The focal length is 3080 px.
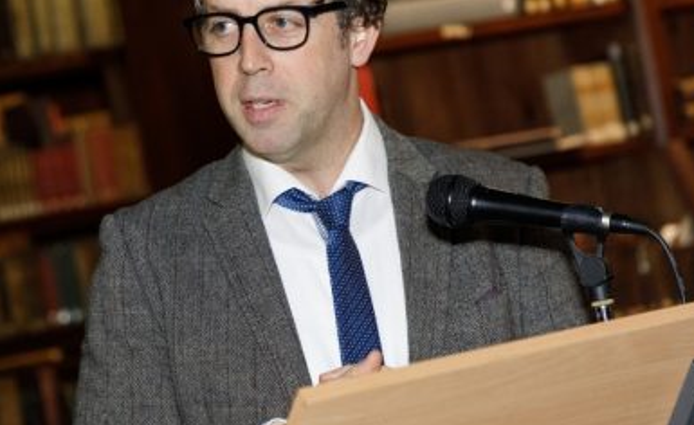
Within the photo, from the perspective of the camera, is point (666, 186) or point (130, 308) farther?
point (666, 186)

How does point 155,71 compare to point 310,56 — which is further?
point 155,71

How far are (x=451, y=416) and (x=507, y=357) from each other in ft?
0.23

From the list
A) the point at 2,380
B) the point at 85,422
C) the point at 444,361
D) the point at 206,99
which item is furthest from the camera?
the point at 2,380

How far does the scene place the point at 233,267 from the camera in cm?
363

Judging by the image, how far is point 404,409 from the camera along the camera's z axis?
103 inches

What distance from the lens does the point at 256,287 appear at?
11.8ft

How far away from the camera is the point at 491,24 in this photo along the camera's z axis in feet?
27.9

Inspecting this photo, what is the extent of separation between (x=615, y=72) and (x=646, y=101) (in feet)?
0.40

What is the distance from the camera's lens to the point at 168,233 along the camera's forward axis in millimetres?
3692

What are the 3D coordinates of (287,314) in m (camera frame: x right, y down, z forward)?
(-0.07, 0.12, 3.58)

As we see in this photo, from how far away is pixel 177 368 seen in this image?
3557 mm

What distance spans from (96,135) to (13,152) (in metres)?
0.28

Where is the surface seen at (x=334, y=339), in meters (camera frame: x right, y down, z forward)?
(-0.01, 0.15, 3.62)

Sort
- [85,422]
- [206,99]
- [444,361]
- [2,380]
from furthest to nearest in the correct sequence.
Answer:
1. [2,380]
2. [206,99]
3. [85,422]
4. [444,361]

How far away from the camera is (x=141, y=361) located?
3.53 metres

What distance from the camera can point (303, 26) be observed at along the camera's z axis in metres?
3.51

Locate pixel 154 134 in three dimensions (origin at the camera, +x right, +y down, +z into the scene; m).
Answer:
(-0.56, -0.23, 8.91)

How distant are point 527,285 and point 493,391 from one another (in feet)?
3.34

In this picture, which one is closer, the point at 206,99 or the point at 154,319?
the point at 154,319

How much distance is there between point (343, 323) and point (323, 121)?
236mm

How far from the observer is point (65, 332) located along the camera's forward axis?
10.0m
